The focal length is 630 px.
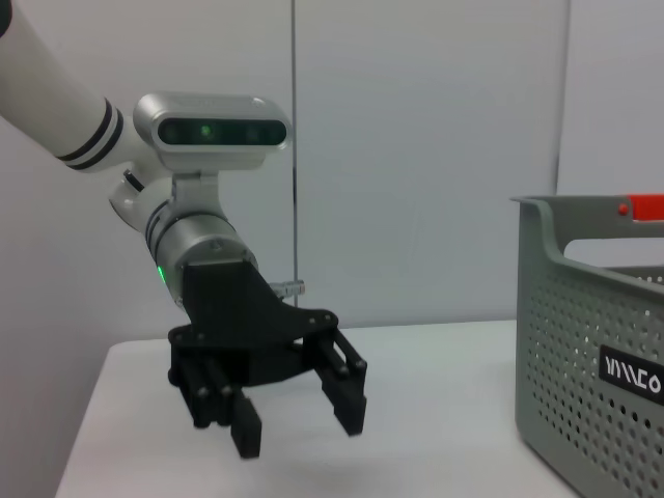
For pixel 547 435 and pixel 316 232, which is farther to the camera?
pixel 316 232

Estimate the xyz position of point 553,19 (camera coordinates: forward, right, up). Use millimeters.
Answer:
(856, 290, 315)

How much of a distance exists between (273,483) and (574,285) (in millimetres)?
248

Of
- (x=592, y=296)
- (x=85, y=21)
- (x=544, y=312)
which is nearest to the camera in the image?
(x=592, y=296)

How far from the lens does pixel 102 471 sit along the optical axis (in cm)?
46.6

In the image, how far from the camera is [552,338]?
452mm

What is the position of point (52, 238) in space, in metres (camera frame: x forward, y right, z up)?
(0.781, -0.352, 0.017)

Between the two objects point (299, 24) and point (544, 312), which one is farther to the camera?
point (299, 24)

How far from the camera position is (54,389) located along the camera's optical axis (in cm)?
80.5

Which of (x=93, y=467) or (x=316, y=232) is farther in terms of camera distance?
(x=316, y=232)

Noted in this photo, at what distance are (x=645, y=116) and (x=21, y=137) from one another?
0.734 meters

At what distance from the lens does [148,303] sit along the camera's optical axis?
81.0 cm

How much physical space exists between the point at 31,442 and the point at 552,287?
2.260 ft

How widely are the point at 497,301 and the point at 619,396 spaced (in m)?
0.529

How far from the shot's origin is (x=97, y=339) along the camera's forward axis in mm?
804

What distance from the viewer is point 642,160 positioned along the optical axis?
737 mm

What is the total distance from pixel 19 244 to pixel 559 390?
0.649 m

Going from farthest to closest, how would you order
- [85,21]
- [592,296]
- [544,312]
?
[85,21] → [544,312] → [592,296]

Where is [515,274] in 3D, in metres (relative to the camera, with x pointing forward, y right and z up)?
(0.905, 0.254, -0.032)

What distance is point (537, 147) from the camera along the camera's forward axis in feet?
2.897

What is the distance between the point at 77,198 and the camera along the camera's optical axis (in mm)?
780

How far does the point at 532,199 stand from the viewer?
18.35 inches

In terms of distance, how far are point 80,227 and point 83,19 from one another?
249 mm
